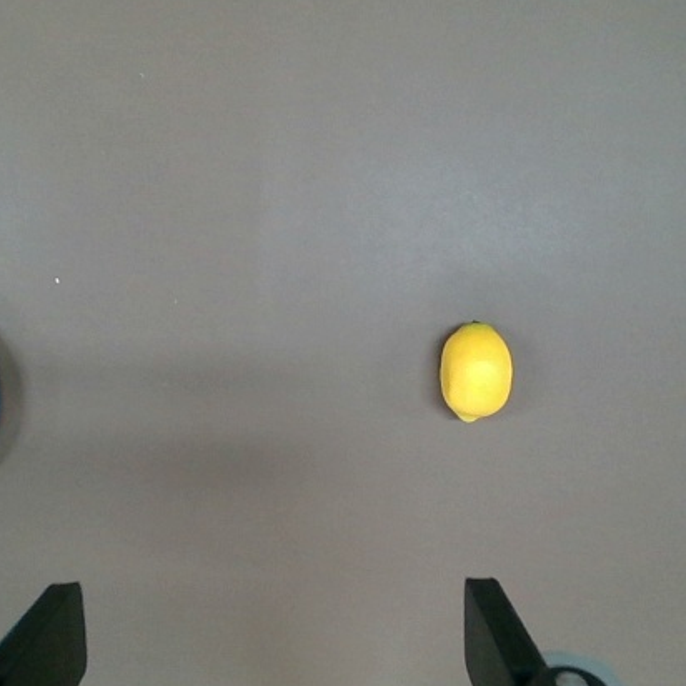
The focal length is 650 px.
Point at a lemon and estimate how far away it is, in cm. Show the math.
Location: (477, 363)
Edge pixels: (476, 322), (476, 418)
Size in pixels = 418 − 322 = 96 px
Real size ≈ 8.7 cm
Distance from the camera = focal length × real size ÷ size in pixels = 650 × 8.7 ÷ 96 = 58.9 cm
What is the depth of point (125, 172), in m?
0.608
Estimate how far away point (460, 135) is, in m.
0.591
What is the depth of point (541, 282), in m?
0.606
